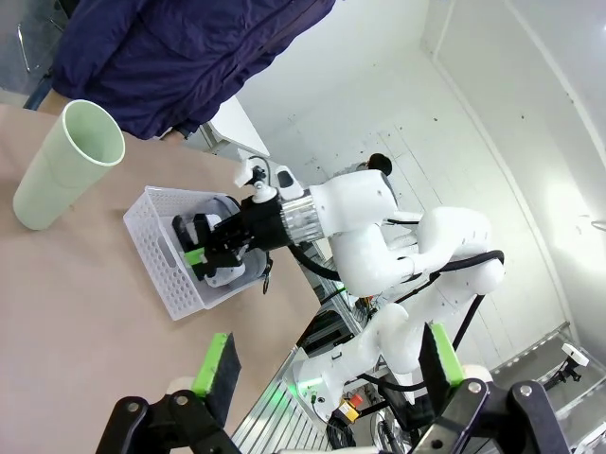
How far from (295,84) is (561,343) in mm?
3286

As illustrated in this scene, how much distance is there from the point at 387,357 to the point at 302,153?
8.097 ft

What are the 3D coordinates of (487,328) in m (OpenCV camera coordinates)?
(1.689, 0.803, 2.899)

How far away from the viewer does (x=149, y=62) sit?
21.01 inches

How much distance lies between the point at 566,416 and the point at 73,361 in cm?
304.8

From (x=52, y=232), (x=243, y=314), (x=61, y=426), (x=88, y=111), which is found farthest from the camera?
(x=243, y=314)

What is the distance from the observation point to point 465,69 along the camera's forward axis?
7.937ft

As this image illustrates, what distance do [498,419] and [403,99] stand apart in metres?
3.231

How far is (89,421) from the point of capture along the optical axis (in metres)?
0.279

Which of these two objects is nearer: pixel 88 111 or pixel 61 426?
pixel 61 426

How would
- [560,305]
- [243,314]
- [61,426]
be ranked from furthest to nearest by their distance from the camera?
1. [560,305]
2. [243,314]
3. [61,426]

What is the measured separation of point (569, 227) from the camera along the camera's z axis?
2114mm

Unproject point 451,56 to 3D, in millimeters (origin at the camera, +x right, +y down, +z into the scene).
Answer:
(1233, -1647, 2502)

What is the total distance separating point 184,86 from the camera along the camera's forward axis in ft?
2.018

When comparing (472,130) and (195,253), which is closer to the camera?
(195,253)

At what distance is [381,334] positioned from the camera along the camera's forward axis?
2.980 feet

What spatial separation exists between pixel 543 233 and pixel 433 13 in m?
2.135

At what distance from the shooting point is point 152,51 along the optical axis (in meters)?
0.519

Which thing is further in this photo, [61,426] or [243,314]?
[243,314]

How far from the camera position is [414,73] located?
285.1cm

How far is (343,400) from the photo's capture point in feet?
3.440

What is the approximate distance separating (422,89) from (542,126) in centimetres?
128.2

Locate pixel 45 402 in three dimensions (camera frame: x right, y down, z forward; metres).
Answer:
(-0.266, 0.159, 0.243)
